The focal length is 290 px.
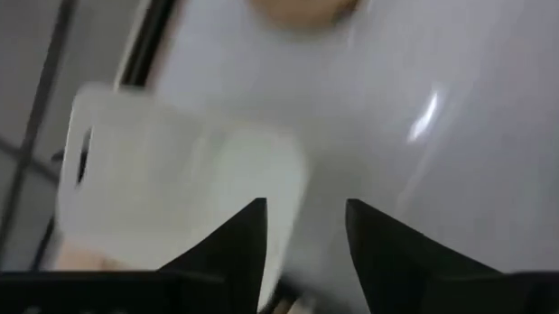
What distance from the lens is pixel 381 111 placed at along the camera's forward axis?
0.983ft

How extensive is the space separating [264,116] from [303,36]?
0.094 metres

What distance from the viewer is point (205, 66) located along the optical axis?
0.334m

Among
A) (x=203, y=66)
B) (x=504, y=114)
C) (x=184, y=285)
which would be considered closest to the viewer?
(x=184, y=285)

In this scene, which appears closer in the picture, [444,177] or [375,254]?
[375,254]

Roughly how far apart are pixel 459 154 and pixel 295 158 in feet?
0.543

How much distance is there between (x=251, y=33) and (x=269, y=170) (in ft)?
0.498

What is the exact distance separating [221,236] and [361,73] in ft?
0.879

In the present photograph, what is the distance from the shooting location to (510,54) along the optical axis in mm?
268

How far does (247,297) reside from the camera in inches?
2.85

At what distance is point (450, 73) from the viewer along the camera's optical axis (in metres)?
0.281

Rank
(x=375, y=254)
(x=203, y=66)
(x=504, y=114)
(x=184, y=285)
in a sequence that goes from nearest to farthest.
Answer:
(x=184, y=285) < (x=375, y=254) < (x=504, y=114) < (x=203, y=66)

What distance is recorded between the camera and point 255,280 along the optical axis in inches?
3.24

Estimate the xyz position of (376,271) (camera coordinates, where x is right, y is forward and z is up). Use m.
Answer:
(0.026, 0.079, -0.031)

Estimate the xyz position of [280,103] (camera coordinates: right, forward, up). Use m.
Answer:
(0.001, 0.321, 0.059)

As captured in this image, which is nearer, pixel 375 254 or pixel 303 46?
pixel 375 254

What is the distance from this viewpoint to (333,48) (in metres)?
0.302

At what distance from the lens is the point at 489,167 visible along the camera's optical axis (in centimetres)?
28.4

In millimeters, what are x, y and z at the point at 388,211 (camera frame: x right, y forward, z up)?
(117, 311, -59)

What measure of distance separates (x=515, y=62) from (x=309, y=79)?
0.630 feet

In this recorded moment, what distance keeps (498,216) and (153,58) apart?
41.4 cm

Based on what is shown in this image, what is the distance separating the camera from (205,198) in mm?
354
